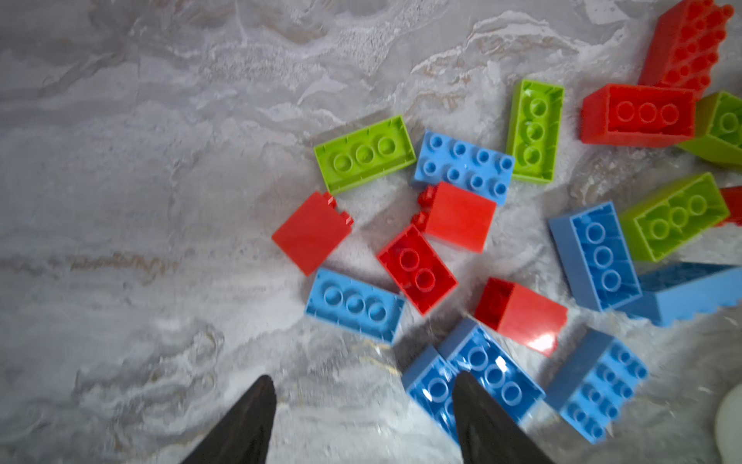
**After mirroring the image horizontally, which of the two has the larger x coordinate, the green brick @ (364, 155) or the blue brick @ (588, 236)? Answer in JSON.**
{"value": "the green brick"}

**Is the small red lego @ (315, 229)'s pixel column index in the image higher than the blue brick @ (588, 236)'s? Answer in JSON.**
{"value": "no"}

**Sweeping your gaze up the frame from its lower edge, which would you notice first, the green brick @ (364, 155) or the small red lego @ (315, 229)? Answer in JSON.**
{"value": "the small red lego"}

